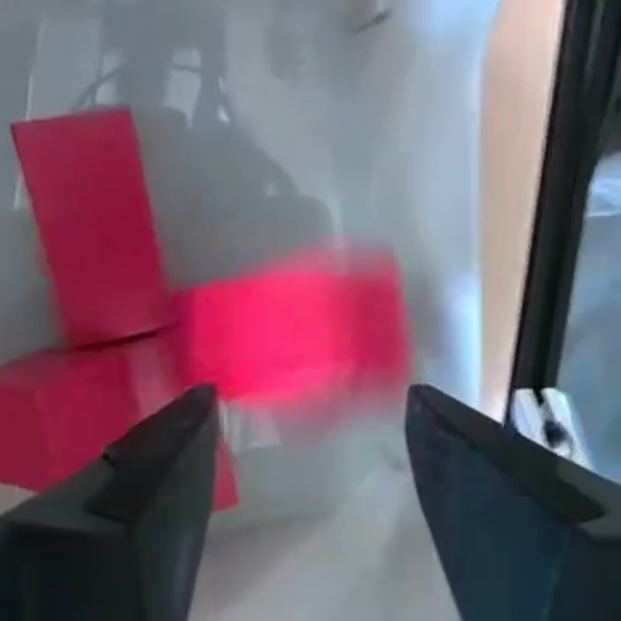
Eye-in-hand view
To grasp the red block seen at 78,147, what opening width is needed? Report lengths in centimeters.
3.0
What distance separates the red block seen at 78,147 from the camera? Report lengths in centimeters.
14.7
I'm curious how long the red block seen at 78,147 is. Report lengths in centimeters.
6.1
